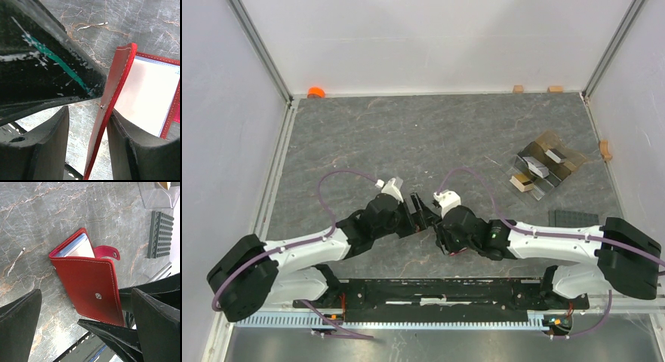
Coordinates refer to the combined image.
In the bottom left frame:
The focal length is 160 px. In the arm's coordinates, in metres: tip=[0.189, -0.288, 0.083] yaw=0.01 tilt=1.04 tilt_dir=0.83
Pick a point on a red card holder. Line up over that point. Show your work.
Red card holder: at (85, 281)
Spot straight below the gripper: (39, 280)
Offset right in the picture ≈ 0.032 m
Offset up in the picture ≈ 0.000 m
Picture right, in the arm's axes = (cos(yaw), sin(yaw)) = (cos(0.01), sin(0.01)) = (1.000, 0.010)
Picture up, in the arm's axes = (-sin(yaw), cos(yaw)) = (-0.010, 1.000)
Move = offset right × picture right + offset up × picture up = 0.032 × (1.000, 0.010) + 0.000 × (-0.010, 1.000) = (0.032, 0.000) m
Goal = tip + move = (0.189, -0.288) + (0.032, 0.000) = (0.221, -0.288) m
Length of the move = √(0.032² + 0.000²) = 0.032 m
Lined up before moving (within 0.02 m)? 0.032 ≥ 0.02, so no
